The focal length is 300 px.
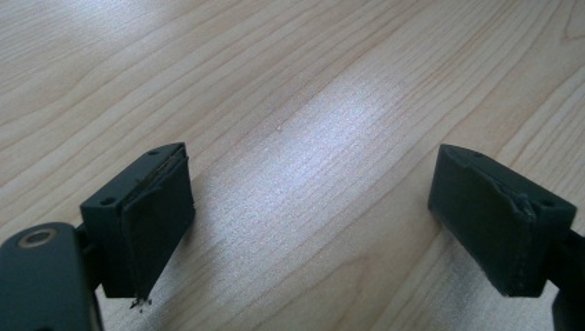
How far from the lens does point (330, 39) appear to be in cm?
13.4

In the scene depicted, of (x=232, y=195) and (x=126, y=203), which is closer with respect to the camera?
(x=126, y=203)

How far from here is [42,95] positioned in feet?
0.388

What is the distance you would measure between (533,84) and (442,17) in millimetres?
50

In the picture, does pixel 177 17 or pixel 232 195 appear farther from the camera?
pixel 177 17

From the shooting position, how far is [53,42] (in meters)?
0.130

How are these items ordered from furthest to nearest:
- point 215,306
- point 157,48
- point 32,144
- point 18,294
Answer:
point 157,48 > point 32,144 > point 215,306 > point 18,294

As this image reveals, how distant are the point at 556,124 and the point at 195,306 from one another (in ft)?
0.488

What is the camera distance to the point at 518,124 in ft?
0.386

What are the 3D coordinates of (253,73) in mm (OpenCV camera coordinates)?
(-17, -38, 125)

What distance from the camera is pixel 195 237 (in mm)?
97

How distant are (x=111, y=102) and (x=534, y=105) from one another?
0.561 ft

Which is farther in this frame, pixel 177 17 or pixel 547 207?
pixel 177 17

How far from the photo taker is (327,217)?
0.101m

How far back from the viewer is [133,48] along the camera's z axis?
0.425 feet

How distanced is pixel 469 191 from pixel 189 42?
123 millimetres

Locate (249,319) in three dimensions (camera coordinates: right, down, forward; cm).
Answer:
(-1.3, 4.5, 8.8)

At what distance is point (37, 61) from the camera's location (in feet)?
0.411

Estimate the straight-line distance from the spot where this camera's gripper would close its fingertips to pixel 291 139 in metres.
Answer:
0.015

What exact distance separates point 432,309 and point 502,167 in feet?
0.153

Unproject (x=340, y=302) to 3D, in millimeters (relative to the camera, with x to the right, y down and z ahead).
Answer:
(14, 41, 90)

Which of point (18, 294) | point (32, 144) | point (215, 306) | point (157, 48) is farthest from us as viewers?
point (157, 48)

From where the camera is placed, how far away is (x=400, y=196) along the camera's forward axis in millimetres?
104

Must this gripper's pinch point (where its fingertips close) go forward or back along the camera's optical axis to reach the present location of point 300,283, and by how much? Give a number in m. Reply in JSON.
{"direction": "back", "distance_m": 0.020}

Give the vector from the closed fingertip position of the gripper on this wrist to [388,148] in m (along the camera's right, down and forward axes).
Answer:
(0.026, -0.008, 0.000)

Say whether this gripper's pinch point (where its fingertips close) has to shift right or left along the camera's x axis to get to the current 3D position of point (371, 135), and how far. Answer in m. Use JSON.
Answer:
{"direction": "right", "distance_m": 0.020}

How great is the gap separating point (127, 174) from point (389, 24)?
12.8 cm
